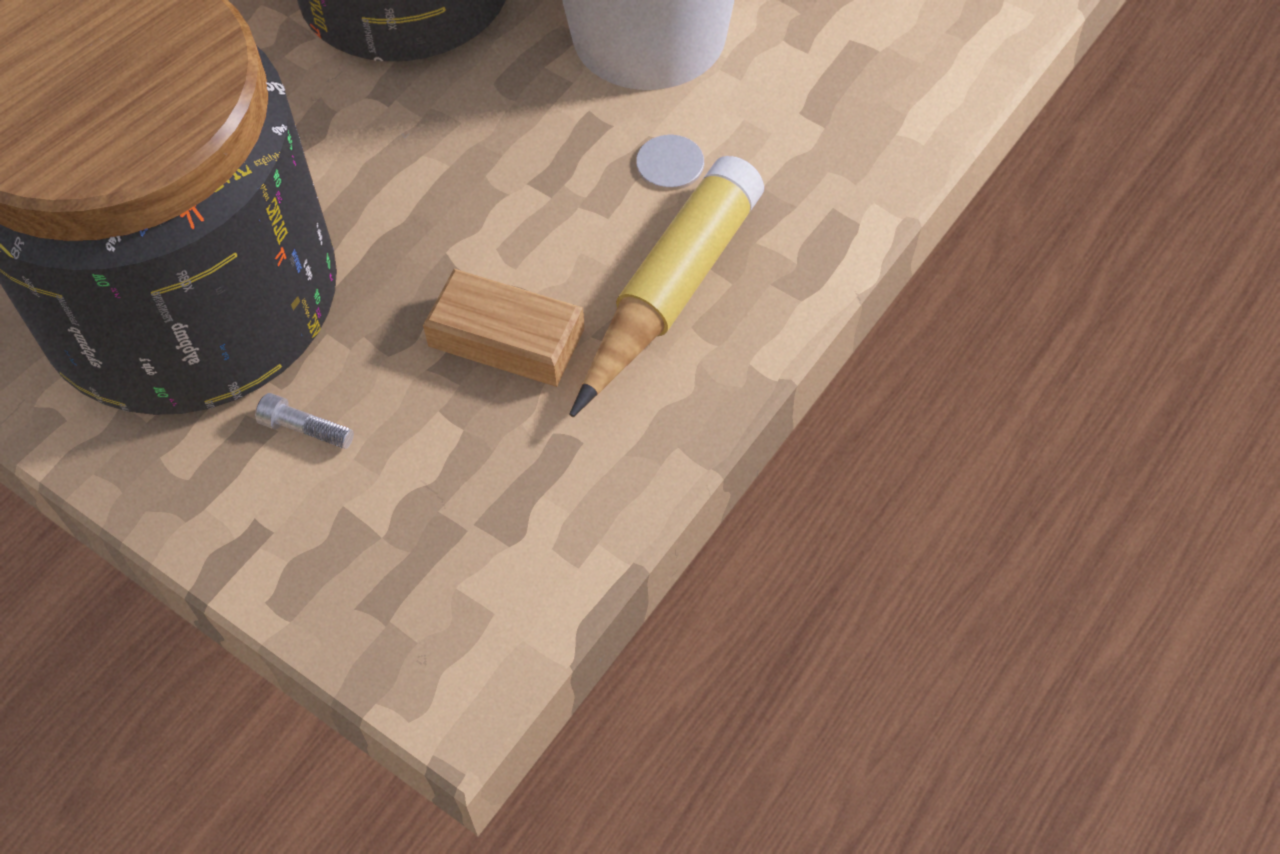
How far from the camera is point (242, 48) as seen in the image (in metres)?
0.389

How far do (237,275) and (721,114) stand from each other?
6.81 inches

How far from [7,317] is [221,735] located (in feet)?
2.360

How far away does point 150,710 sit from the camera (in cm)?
113.7

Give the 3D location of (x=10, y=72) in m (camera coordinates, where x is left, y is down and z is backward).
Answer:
(0.156, -0.088, -0.386)

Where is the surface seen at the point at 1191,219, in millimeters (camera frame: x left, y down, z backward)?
(-477, -180, -1348)

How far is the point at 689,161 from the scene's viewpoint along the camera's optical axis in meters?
0.487

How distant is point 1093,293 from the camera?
1.310 meters

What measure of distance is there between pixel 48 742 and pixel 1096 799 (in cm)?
74.9

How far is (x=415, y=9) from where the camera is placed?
48.7cm

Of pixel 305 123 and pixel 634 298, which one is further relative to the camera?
pixel 305 123

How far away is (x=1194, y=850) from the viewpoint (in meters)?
1.070

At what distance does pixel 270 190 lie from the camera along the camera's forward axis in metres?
0.397

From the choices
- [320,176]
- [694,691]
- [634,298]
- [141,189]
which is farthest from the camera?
[694,691]

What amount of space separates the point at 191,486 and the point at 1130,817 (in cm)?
83.9

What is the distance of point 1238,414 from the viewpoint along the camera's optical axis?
1.247 m

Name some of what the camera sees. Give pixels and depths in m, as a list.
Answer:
- coin [670, 162]: 0.487 m
- marker [673, 269]: 0.447 m
